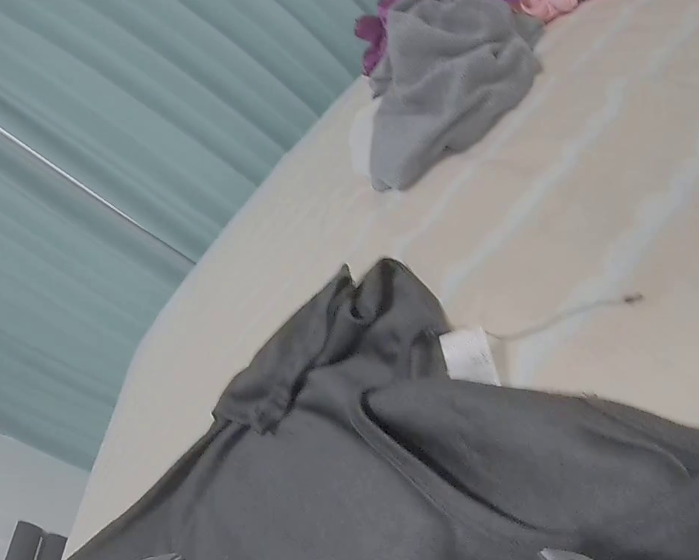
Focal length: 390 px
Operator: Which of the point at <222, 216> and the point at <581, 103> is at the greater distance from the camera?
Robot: The point at <222, 216>
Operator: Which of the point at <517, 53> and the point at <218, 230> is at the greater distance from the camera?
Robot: The point at <218, 230>
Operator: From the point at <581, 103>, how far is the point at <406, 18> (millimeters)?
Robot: 172 mm
